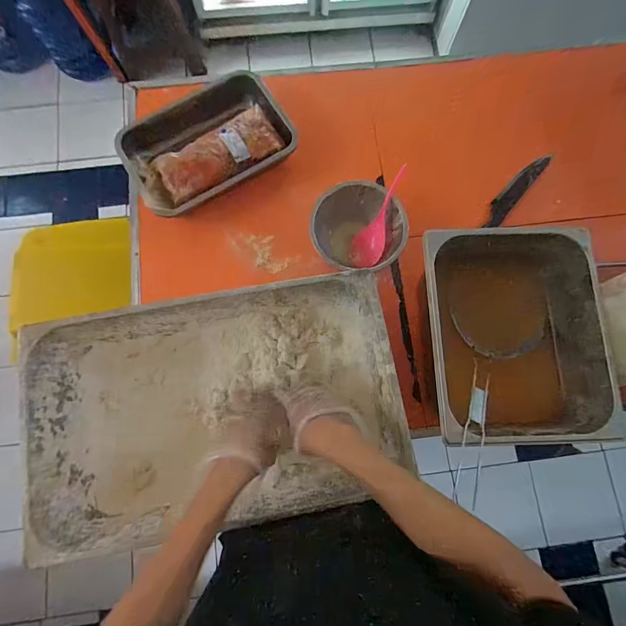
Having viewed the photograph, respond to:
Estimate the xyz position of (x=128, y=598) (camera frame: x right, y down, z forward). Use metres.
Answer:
(-0.183, 0.283, 0.361)

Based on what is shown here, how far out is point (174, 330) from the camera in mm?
662

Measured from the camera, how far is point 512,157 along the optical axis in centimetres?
76.2

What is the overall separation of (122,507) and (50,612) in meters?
1.22

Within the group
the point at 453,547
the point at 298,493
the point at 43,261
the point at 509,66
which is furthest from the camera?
the point at 43,261

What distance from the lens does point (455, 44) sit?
1546mm

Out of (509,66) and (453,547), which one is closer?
(453,547)

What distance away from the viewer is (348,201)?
66.8 cm

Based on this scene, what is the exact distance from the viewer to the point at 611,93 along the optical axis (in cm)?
84.0

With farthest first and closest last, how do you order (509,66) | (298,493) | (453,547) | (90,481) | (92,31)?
(92,31), (509,66), (90,481), (298,493), (453,547)

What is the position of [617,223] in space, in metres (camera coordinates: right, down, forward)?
(0.719, -0.211, 0.860)

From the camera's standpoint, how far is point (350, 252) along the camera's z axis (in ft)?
2.27

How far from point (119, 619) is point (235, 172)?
25.40 inches

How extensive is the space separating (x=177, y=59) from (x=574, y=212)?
178.2cm

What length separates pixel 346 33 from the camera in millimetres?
1696

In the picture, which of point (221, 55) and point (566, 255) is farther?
point (221, 55)

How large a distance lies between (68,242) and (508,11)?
1.66 meters

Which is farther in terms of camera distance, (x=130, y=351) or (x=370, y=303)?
(x=130, y=351)

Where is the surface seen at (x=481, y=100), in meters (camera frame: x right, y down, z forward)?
(0.356, -0.449, 0.768)

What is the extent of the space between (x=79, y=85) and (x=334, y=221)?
1.88 m

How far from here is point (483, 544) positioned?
14.30 inches

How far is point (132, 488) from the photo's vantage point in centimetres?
59.9

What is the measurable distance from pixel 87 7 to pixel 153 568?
2018mm
